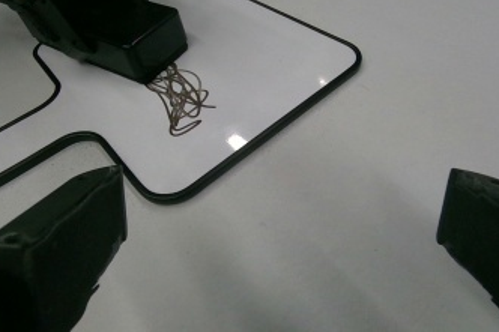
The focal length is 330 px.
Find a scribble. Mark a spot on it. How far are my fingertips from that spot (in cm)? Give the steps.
Where the fingertips would meet: pixel (273, 170), depth ≈ 11.2 cm
Scribble: pixel (181, 92), depth ≈ 20.4 cm
Ahead = object depth - fingertip depth = 20.4 - 11.2 = 9.2 cm
Right of the fingertips ≈ -5.0 cm
Down from the fingertips ≈ -4.3 cm
Distance = √(ahead² + right² + down²) = √(9.2² + (-5.0)² + (-4.3)²) = 11.3 cm
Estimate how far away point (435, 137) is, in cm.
16.8
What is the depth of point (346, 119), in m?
0.18
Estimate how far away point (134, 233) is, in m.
0.15
